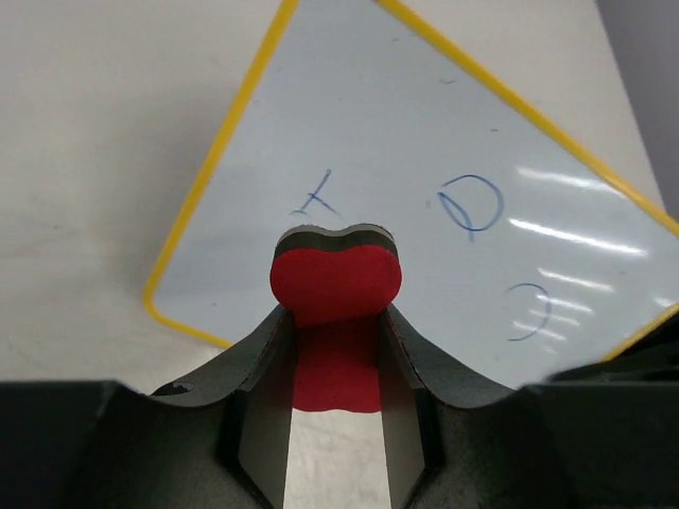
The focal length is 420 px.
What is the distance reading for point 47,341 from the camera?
235 millimetres

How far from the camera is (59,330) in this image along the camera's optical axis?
238 mm

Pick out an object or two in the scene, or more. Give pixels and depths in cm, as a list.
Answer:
- board (403, 138): 20.6 cm
- eraser (337, 278): 12.2 cm

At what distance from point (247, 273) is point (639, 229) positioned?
23.1 cm

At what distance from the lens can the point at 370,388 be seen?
144 mm

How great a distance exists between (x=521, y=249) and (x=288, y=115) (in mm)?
151

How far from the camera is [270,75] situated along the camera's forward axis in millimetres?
189

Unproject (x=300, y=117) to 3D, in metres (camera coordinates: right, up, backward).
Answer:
(-0.020, 0.069, -0.200)

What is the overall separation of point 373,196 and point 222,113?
0.483 ft

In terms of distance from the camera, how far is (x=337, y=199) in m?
0.223

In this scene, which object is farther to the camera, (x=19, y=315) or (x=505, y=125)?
(x=19, y=315)

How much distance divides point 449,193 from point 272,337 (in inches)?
5.85

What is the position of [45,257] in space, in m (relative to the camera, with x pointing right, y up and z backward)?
(-0.173, 0.002, -0.239)

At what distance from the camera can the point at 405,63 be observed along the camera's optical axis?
0.613 feet

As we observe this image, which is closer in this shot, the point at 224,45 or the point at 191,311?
the point at 191,311

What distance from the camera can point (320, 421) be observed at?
303 millimetres

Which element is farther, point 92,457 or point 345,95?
point 345,95

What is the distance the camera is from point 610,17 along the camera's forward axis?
615 mm
